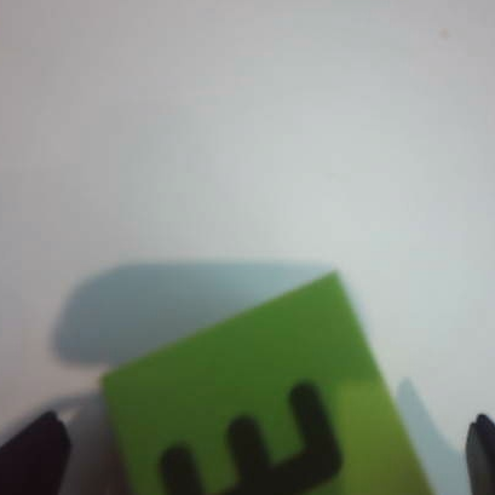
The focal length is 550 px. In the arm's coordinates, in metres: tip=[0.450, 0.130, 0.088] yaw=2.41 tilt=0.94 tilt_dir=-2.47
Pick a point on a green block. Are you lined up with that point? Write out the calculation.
Green block: pixel (265, 412)
Going straight down, the gripper lands at: (262, 433)
Offset right in the image: about 0.001 m
Offset up in the image: about 0.003 m
Image right, in the arm's axes = (cos(yaw), sin(yaw)) = (cos(2.41), sin(2.41)) = (-0.744, 0.668)
Image up, in the arm's axes = (-sin(yaw), cos(yaw)) = (-0.668, -0.744)
Move = offset right * image right + offset up * image up = 0.001 * (-0.744, 0.668) + 0.003 * (-0.668, -0.744) = (-0.003, -0.002) m
Target = tip + move = (0.450, 0.130) + (-0.003, -0.002) = (0.447, 0.128) m
Distance to move = sqrt((-0.003)^2 + (-0.002)^2) = 0.004 m
Lined up (within 0.02 m)? 0.004 < 0.02, so yes
